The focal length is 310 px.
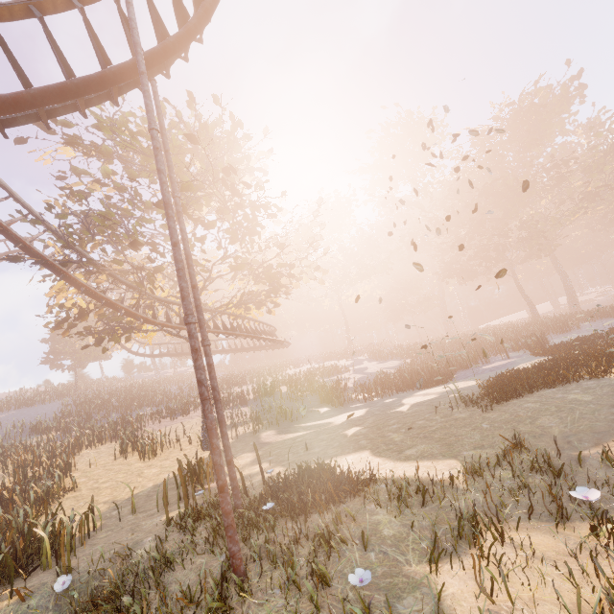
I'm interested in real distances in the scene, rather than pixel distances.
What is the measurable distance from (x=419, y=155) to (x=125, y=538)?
196 ft

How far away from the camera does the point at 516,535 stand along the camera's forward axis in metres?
4.08

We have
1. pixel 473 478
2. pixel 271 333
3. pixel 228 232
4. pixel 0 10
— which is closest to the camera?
pixel 473 478

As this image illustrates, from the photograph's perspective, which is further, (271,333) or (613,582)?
(271,333)

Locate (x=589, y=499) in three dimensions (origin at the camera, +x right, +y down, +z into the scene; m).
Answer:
(3.51, 2.39, 3.81)

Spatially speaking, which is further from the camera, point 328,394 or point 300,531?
point 328,394

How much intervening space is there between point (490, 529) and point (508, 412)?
5.85 meters

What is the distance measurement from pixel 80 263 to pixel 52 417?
27.4 metres

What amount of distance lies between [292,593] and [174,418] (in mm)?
23250

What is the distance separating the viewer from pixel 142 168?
1619 cm

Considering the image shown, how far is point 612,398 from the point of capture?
7586 millimetres

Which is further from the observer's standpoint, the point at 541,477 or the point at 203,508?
the point at 203,508

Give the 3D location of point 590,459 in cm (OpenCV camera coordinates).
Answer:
(519, 279, 562)

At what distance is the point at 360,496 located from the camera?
5.82 meters

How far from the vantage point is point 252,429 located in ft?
55.5

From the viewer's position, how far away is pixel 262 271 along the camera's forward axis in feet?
57.4

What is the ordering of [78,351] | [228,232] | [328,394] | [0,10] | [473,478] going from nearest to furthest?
[473,478] < [0,10] < [228,232] < [328,394] < [78,351]

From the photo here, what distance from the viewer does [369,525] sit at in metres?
4.81

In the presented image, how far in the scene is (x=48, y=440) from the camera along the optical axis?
75.1 feet

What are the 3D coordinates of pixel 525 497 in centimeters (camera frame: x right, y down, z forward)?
(334, 291, 470)

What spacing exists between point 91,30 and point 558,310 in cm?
8015

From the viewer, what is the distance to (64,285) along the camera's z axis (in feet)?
51.5

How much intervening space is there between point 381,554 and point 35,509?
15486mm
